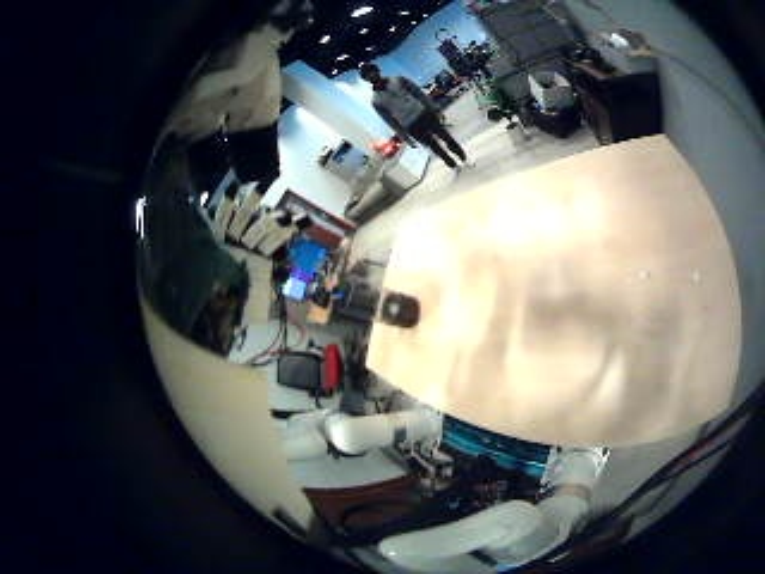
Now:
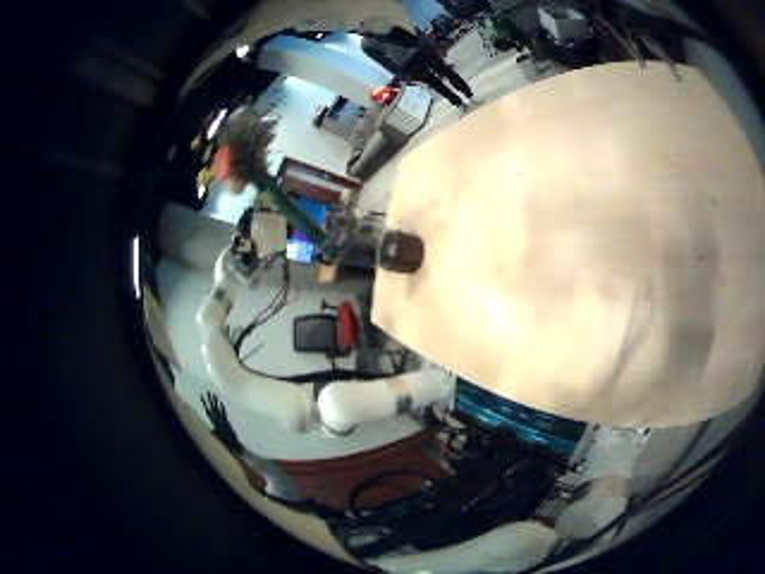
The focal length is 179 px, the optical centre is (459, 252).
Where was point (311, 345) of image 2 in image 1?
[294, 382]
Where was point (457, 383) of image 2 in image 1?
[445, 420]
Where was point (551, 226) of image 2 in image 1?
[516, 299]
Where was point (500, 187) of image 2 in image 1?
[482, 266]
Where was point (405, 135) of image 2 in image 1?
[403, 188]
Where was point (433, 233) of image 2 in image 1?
[428, 294]
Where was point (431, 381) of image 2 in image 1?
[422, 418]
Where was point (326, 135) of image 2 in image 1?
[328, 175]
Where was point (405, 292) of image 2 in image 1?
[401, 344]
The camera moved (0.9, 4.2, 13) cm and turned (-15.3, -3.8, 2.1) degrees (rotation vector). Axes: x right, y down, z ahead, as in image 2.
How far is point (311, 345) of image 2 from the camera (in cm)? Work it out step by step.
Match in image 1: (294, 382)
Lens distortion: too large to triangulate
Estimated depth ≈ 139.8 cm
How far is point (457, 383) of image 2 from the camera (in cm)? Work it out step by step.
Match in image 1: (445, 420)
Lens distortion: too large to triangulate
Estimated depth ≈ 40.2 cm
